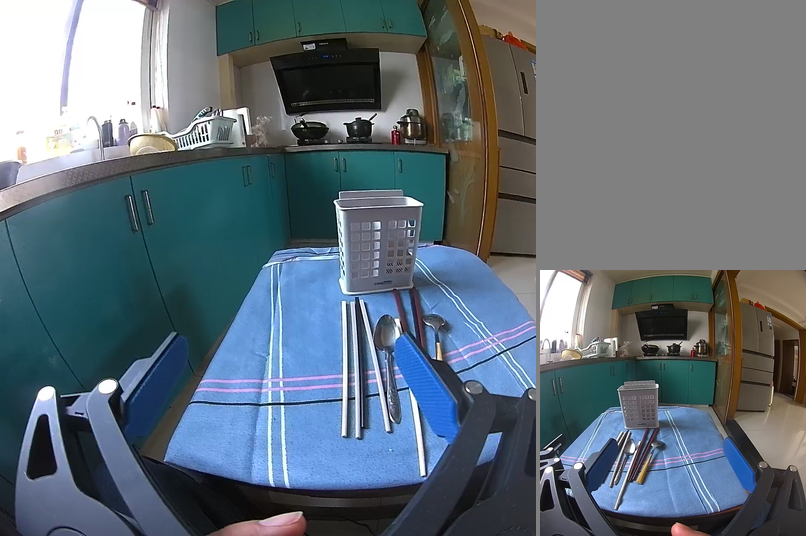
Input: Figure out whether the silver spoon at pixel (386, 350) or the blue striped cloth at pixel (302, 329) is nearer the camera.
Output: The silver spoon.
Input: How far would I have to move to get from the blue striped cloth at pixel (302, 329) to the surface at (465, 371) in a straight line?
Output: 23.9 cm.
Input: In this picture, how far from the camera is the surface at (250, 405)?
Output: 25.3 cm.
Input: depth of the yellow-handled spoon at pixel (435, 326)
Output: 30.1 cm.
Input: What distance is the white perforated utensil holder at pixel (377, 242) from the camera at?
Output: 38.4 cm.
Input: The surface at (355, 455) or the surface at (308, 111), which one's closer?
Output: The surface at (355, 455).
